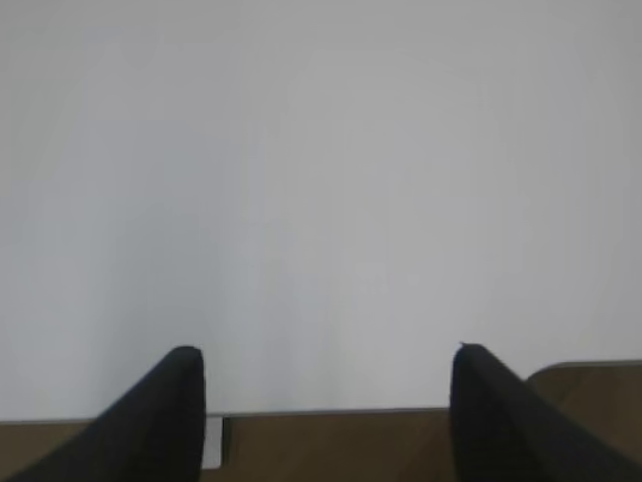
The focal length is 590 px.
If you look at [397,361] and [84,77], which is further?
[84,77]

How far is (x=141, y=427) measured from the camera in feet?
0.285

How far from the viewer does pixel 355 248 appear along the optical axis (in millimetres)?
387

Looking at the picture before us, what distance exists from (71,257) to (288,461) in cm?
69.5

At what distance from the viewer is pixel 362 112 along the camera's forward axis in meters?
0.432

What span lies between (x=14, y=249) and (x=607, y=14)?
47.4cm

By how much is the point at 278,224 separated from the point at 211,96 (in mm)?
117

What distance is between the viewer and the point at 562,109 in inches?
17.13

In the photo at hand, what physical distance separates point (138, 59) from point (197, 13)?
6.2 cm

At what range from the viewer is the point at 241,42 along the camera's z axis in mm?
457

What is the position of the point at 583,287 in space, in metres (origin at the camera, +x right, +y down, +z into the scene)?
(0.167, 0.029, 0.378)

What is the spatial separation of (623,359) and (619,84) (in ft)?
0.691

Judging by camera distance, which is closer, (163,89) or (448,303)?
(448,303)

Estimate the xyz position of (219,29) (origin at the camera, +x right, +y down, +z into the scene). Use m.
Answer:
(-0.079, -0.166, 0.461)

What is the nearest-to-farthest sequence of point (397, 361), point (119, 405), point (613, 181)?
point (119, 405) → point (397, 361) → point (613, 181)

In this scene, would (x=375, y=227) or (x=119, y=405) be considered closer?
(x=119, y=405)

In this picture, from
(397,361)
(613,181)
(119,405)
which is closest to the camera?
(119,405)

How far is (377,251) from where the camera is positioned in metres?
0.386

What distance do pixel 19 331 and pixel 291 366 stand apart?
0.167 meters

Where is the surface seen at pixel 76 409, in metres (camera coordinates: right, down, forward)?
(-0.141, 0.097, 0.343)

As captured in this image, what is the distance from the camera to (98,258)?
38.1 centimetres

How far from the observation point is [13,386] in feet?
1.138

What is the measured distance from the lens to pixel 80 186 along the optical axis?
0.402m
